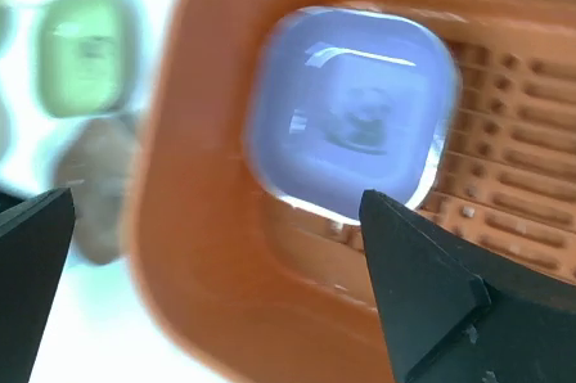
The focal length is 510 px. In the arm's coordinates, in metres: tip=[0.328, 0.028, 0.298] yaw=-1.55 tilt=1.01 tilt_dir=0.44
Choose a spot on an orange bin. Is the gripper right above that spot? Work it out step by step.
Orange bin: at (255, 282)
Where the gripper would land: (414, 168)
Error right in the image: about -0.124 m
Error up in the image: about -0.094 m
Image right, in the arm's axes = (cos(yaw), sin(yaw)) = (cos(-1.55), sin(-1.55)) = (0.021, -1.000)
Image up, in the arm's axes = (-sin(yaw), cos(yaw)) = (1.000, 0.021)
Move = error right * image right + error up * image up = -0.124 * (0.021, -1.000) + (-0.094) * (1.000, 0.021) = (-0.097, 0.122) m
Goal = tip + move = (0.328, 0.028) + (-0.097, 0.122) = (0.231, 0.150) m
Length of the move = sqrt((-0.097)^2 + 0.122^2) = 0.156 m
Lined up (within 0.02 m)? 0.156 >= 0.02, so no
